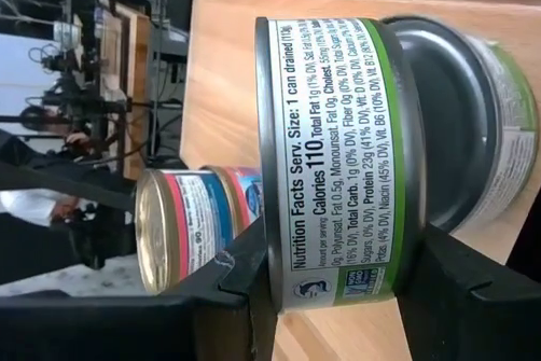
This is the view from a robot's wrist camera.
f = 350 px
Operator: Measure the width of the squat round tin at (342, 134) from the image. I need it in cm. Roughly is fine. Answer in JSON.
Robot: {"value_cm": 3}
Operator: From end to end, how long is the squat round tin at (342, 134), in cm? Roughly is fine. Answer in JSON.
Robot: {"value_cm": 7}
